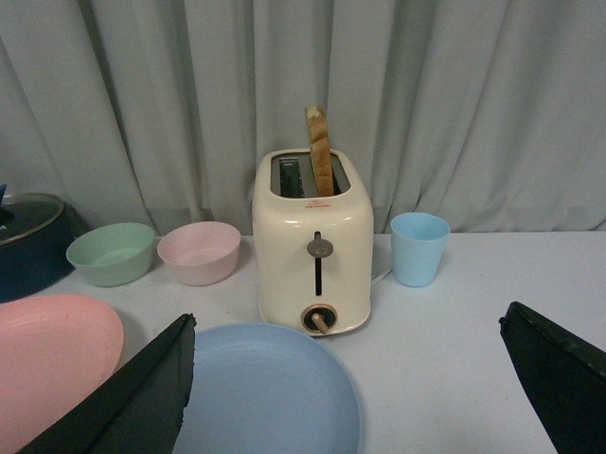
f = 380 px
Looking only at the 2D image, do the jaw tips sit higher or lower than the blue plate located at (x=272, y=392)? The jaw tips are higher in the 2D image.
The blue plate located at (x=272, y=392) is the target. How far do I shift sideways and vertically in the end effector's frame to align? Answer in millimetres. Move 40 mm to the left and 256 mm down.
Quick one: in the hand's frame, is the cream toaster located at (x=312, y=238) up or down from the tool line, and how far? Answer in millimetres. You'd move 121 mm down.
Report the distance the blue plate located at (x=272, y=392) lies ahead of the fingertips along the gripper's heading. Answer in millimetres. Something like 168 mm.
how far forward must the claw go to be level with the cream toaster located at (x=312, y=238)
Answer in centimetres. 24.0 cm or so.
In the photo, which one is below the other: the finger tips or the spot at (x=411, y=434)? The spot at (x=411, y=434) appears below the finger tips in the photo.
